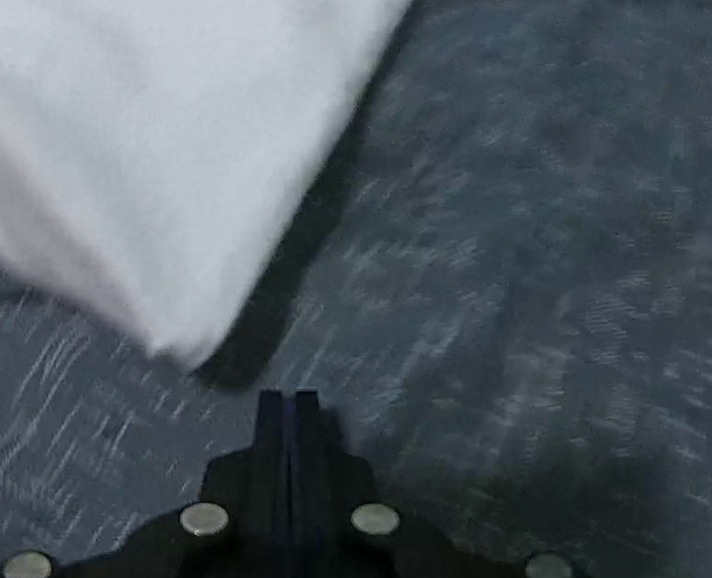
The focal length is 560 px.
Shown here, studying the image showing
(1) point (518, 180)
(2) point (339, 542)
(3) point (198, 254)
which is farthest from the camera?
(1) point (518, 180)

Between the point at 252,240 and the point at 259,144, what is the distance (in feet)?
0.094

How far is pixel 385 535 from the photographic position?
0.082 meters

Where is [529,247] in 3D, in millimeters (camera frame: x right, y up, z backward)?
(53, 12, -165)

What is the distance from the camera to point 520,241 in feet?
0.541

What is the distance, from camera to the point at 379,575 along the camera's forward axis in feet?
0.257

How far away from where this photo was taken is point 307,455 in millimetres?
104

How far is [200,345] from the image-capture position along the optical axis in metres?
0.137

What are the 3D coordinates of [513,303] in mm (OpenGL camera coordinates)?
(46, -4, -159)

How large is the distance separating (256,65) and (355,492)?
0.414ft

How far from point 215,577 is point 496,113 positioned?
159 mm

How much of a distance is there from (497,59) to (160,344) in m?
0.147

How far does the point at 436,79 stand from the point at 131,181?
10.5cm

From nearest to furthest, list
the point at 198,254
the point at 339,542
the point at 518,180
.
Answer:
the point at 339,542, the point at 198,254, the point at 518,180

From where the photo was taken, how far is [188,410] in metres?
0.149

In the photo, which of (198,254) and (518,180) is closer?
(198,254)

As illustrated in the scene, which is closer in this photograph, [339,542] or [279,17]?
[339,542]

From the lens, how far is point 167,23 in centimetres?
16.1

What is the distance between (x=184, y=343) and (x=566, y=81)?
0.158 metres

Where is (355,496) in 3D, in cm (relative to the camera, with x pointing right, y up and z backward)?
(0.1, -3.7, -9.5)

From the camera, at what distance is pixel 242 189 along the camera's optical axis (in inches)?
5.83

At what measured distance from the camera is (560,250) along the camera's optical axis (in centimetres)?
16.5

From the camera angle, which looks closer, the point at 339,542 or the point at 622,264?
the point at 339,542
